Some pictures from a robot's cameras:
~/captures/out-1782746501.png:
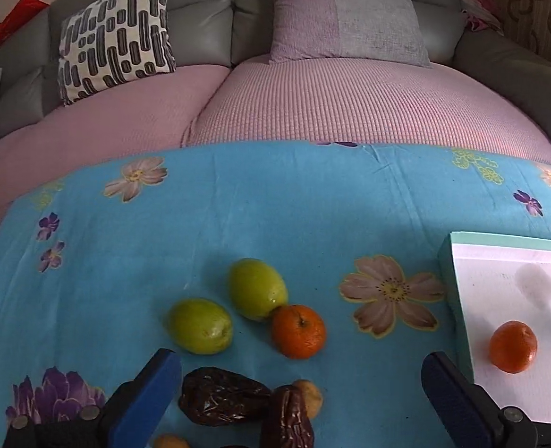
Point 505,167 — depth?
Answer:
31 cm
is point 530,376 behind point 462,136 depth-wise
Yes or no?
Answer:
No
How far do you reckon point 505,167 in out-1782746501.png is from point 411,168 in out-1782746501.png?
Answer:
16 cm
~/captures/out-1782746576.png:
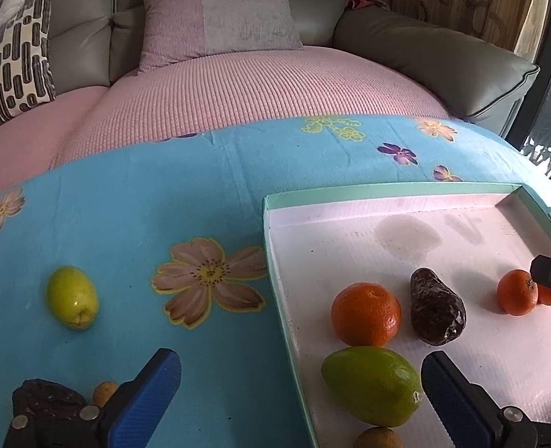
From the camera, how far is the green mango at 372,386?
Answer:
11 cm
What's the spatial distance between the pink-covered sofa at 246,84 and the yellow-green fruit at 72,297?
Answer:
40 cm
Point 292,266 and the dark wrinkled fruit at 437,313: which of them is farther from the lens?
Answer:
Point 292,266
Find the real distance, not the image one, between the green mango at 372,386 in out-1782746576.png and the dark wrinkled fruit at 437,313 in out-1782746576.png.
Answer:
6 cm
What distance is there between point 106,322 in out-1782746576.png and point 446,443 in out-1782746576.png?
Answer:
22 cm
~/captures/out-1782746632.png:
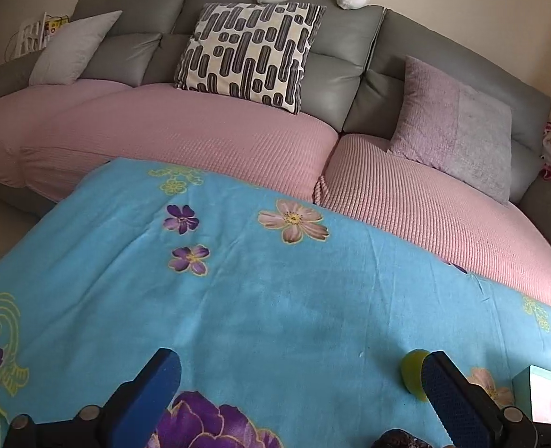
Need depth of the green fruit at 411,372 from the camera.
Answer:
20 cm
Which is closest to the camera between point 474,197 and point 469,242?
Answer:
Point 469,242
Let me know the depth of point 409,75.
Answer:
73 cm
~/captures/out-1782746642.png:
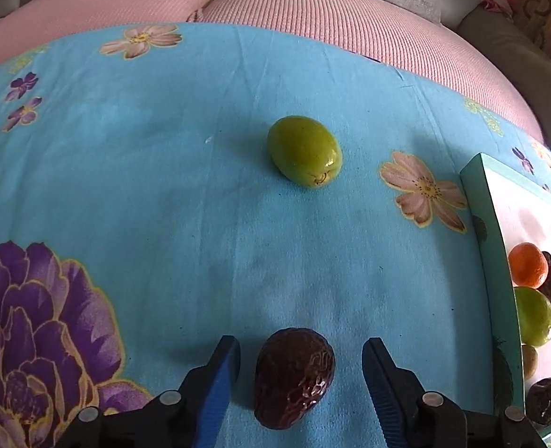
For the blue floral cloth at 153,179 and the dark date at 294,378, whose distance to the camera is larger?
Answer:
The blue floral cloth
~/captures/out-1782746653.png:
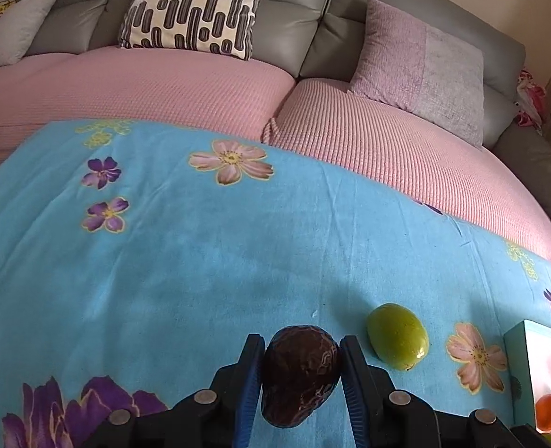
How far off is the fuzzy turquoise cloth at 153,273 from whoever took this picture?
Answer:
19 cm
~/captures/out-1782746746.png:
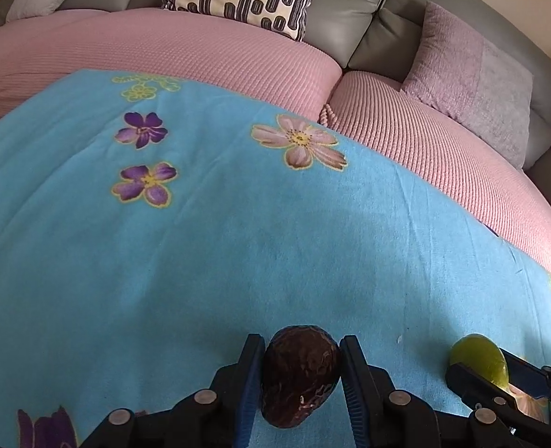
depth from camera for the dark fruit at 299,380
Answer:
9 cm
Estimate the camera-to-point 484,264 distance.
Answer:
23 cm
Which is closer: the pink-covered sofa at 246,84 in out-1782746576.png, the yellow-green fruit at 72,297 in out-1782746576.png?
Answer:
The yellow-green fruit
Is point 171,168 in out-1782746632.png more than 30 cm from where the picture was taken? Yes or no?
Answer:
Yes
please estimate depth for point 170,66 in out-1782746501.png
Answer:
67 cm
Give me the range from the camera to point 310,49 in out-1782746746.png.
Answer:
61 cm
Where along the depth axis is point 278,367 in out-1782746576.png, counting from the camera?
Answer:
15 cm
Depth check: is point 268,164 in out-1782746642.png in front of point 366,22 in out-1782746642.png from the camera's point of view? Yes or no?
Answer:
Yes
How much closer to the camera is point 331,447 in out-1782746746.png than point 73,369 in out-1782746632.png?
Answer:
6 cm
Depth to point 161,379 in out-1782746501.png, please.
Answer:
9 cm
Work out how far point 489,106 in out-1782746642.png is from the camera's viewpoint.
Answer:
37 cm
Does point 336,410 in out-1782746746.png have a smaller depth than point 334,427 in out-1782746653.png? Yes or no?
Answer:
Yes
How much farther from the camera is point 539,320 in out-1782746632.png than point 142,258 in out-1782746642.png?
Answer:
17 cm
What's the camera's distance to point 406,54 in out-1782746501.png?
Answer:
58 cm
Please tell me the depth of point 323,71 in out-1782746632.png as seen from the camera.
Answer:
83 cm
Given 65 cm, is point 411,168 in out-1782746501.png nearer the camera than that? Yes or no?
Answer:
Yes
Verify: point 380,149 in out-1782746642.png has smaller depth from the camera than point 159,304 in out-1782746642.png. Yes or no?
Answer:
No
